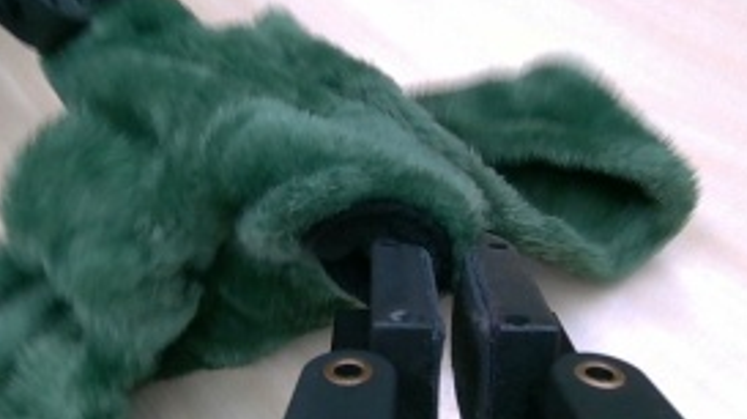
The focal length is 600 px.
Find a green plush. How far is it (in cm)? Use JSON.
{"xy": [233, 132], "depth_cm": 12.9}
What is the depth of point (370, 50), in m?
0.254
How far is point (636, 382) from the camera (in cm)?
6.8
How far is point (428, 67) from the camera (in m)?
0.248
